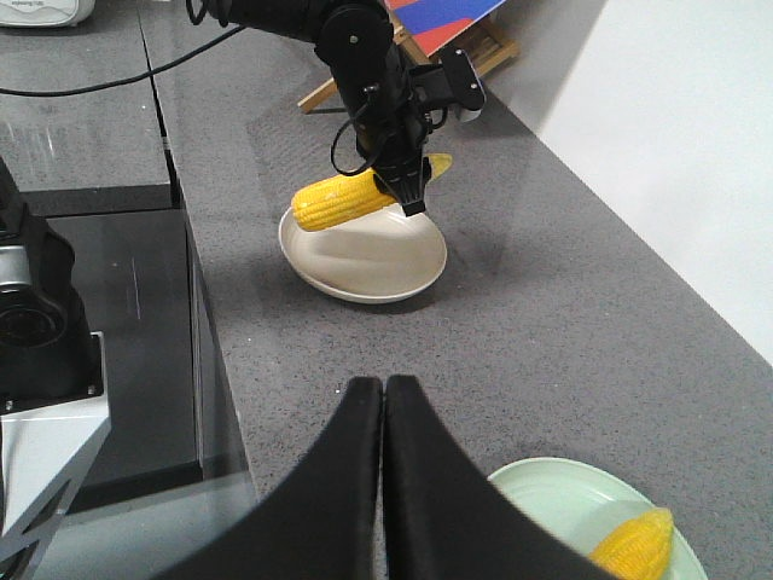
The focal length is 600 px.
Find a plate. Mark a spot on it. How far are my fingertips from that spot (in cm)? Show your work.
Where the fingertips would meet: pixel (386, 420), depth ≈ 12.0 cm
Plate: pixel (382, 256), depth ≈ 69.4 cm
Forward = object depth - fingertip depth = 69.4 - 12.0 = 57.4 cm
Right of the fingertips ≈ -0.5 cm
Down from the fingertips ≈ -4.8 cm
Total distance = √(forward² + right² + down²) = √(57.4² + (-0.5)² + (-4.8)²) = 57.6 cm
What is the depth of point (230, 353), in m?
0.561
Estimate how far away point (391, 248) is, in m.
0.708
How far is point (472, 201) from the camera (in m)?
0.831
